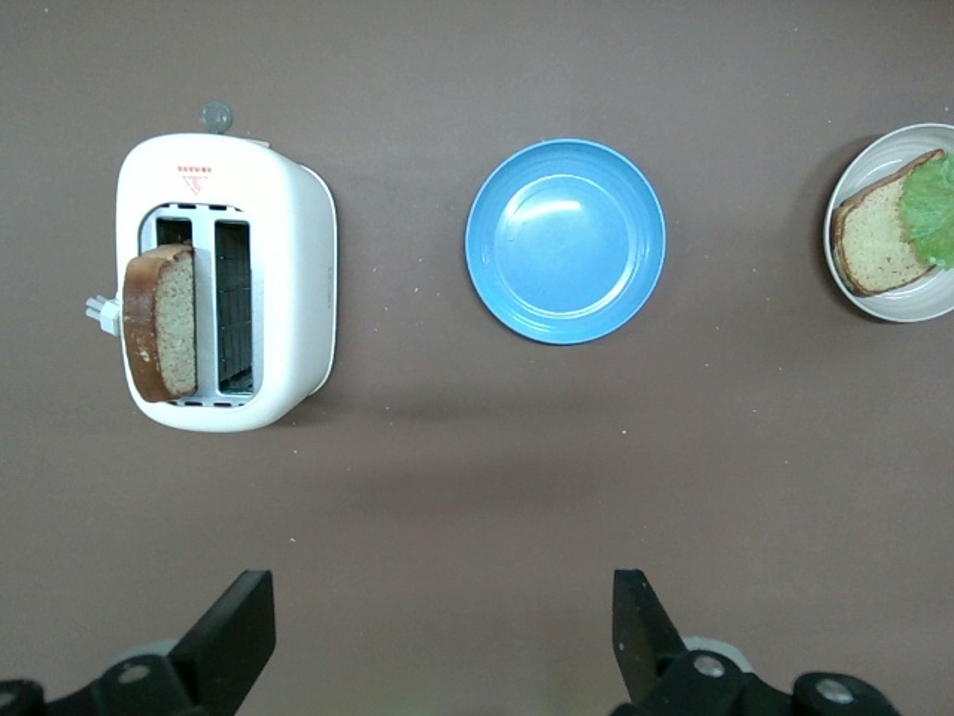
Operator: Need to know the nearer one: the toaster or the blue plate. Reply in plain English.
Robot: Closer: the toaster
Operator: I'm about to grab the blue plate. How wide is it? Reply in plain English.
Robot: Roughly 19.7 centimeters.
